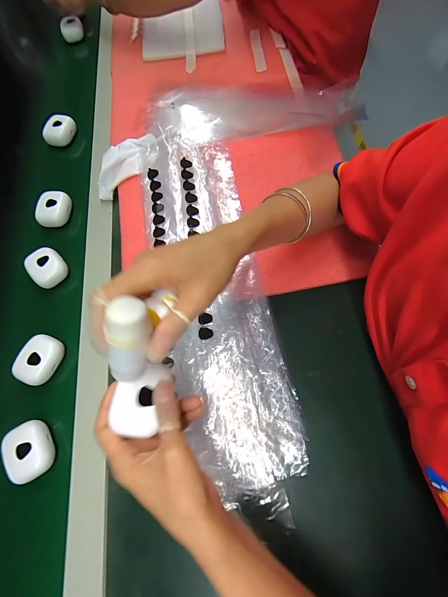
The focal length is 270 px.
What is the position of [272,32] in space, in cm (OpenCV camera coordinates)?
(9.3, -51.2, 51.7)

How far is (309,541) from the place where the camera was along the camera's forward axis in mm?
266

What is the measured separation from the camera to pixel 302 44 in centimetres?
51.4

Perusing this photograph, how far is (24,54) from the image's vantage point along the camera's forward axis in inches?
40.29

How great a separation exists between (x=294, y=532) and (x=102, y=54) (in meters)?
0.88

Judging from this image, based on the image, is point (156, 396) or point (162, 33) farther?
point (162, 33)

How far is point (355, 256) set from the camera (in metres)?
0.36

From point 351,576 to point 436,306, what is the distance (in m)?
0.26

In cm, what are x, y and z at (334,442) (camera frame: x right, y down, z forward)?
(12.1, 15.8, 29.6)

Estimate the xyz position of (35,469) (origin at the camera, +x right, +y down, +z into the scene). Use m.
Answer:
(-0.206, 0.186, 0.293)

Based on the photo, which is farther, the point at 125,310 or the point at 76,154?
the point at 76,154

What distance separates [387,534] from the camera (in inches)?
10.28

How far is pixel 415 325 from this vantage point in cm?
22.4

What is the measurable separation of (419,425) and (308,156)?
0.38 metres

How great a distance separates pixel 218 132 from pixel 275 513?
0.52 m

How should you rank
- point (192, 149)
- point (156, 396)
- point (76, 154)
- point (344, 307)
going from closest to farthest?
1. point (156, 396)
2. point (344, 307)
3. point (192, 149)
4. point (76, 154)

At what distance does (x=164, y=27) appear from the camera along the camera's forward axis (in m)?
0.51

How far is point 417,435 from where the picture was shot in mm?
222

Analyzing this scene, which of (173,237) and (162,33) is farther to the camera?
(162,33)

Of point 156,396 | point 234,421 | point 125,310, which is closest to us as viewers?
point 125,310

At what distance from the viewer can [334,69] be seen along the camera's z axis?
576 mm

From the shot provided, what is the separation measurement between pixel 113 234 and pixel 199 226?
0.14 metres

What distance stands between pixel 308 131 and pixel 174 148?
0.21 meters
